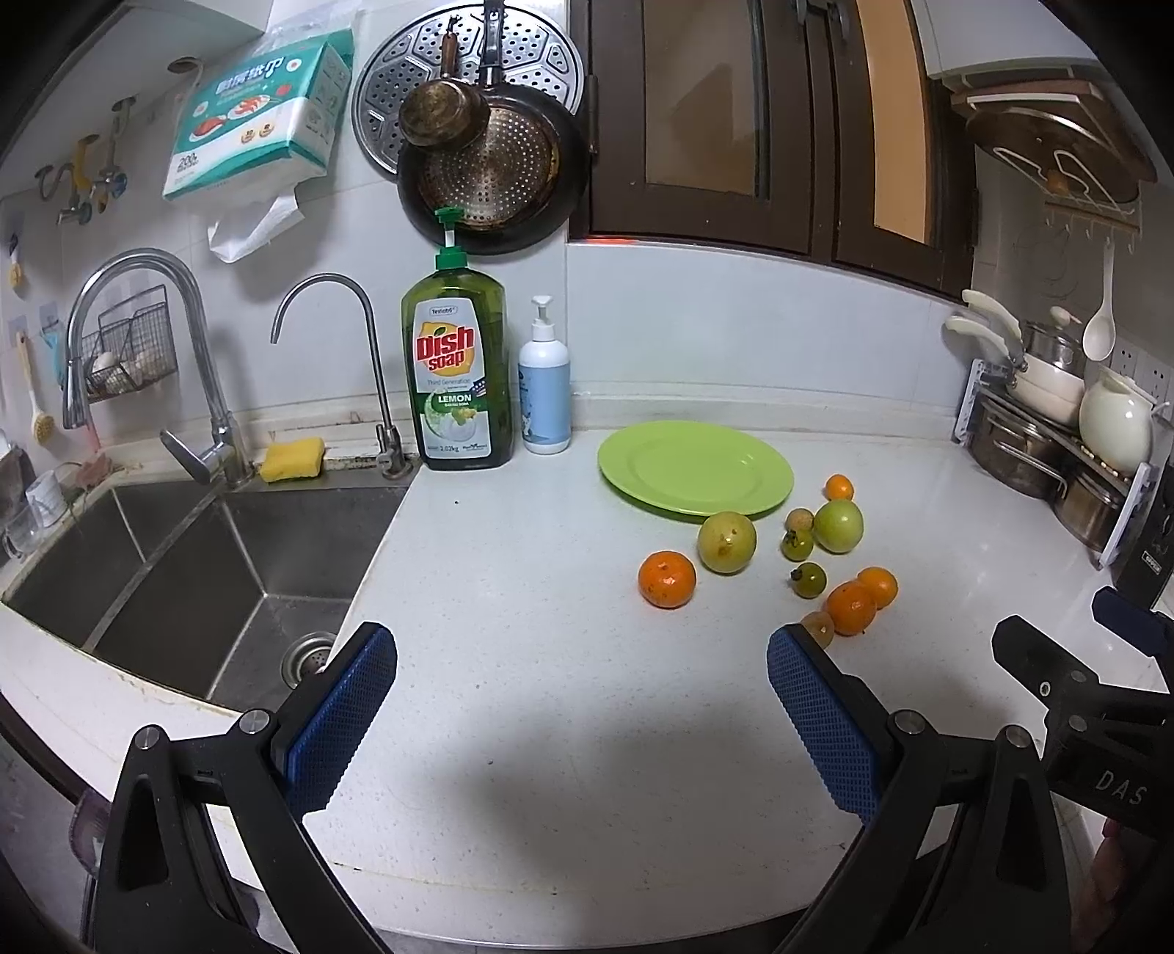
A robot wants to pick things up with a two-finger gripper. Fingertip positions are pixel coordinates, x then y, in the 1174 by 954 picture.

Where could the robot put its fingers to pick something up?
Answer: [[774, 586], [831, 586]]

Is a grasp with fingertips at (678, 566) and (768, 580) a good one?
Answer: No

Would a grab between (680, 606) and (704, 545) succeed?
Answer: No

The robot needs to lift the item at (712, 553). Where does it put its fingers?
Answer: [[682, 545], [766, 558]]

